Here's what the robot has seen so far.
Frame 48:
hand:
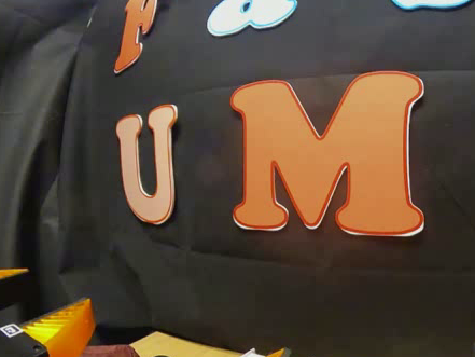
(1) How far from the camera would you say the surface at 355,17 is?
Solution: 538 mm
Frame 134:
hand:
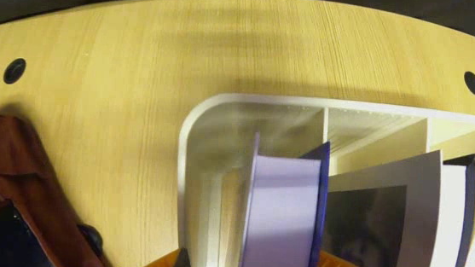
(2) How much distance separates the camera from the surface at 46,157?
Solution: 322 mm
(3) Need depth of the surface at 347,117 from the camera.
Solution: 166 mm
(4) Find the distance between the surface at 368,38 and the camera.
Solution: 394 mm
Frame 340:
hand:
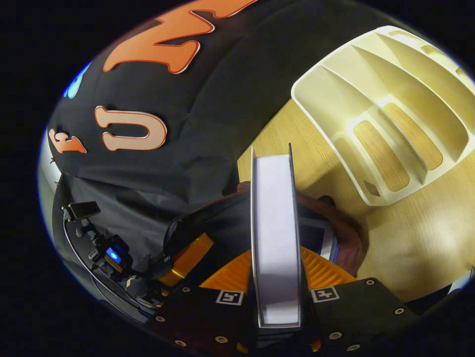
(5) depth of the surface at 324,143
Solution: 360 mm
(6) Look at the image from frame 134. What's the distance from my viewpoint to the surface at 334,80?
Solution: 371 mm
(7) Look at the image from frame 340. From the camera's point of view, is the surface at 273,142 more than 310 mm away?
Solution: yes
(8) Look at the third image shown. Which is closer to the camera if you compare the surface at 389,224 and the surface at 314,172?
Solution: the surface at 389,224
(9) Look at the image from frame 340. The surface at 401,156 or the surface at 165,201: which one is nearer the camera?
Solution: the surface at 401,156
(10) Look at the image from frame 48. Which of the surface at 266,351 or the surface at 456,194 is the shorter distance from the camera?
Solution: the surface at 456,194
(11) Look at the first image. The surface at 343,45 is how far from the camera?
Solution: 549 mm
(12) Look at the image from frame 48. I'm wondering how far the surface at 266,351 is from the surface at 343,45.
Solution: 757 mm
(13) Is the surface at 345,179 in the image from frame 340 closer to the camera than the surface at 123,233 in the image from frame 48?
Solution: yes
